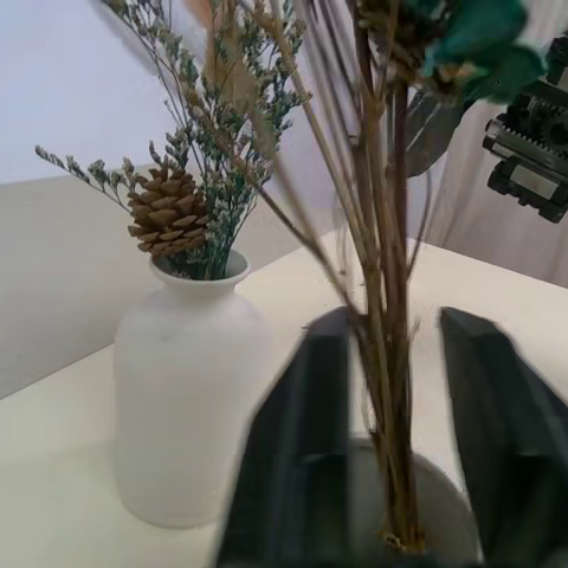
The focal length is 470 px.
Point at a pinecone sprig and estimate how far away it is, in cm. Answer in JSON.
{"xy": [168, 212], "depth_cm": 20.2}
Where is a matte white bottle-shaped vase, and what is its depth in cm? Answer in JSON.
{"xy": [192, 343], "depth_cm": 21.3}
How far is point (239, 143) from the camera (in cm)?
20.6
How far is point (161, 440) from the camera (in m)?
0.227
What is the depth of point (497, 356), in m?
0.079
